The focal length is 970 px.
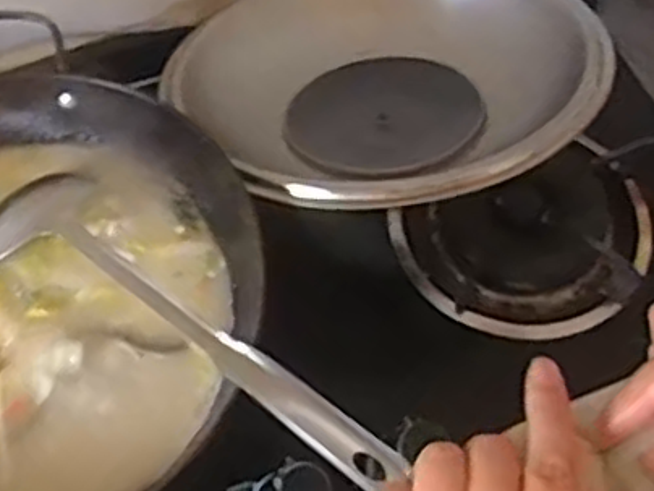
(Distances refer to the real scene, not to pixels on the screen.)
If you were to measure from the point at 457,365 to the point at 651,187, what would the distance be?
226 millimetres

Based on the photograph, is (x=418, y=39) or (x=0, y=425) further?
(x=418, y=39)

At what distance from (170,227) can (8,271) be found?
0.386 ft

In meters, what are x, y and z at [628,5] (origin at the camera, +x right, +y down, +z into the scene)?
(0.282, -0.225, 0.921)

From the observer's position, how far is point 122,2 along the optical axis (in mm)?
827

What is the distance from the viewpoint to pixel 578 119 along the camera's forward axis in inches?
26.86

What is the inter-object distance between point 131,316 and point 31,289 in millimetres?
76

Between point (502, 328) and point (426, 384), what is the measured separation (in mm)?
136

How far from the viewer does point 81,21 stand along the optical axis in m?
0.820

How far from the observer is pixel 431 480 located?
344mm

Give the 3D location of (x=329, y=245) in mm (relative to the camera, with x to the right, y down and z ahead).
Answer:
(2, 0, 884)

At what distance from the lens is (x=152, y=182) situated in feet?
2.315

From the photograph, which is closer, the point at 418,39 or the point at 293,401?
the point at 293,401

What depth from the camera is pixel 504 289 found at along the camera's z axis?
78.5cm

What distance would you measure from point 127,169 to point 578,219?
0.364 metres

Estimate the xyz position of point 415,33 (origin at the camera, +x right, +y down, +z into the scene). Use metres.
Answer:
(0.075, -0.182, 0.830)

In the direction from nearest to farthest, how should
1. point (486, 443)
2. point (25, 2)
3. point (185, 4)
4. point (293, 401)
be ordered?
point (486, 443) → point (293, 401) → point (25, 2) → point (185, 4)

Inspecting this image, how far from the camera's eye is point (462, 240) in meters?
0.800

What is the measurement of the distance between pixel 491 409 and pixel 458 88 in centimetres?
28.4

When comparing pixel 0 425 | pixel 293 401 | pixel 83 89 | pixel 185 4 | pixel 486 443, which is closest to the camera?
pixel 486 443

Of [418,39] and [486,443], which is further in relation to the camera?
[418,39]

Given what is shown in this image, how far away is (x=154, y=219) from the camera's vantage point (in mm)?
698

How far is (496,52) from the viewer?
0.819 meters
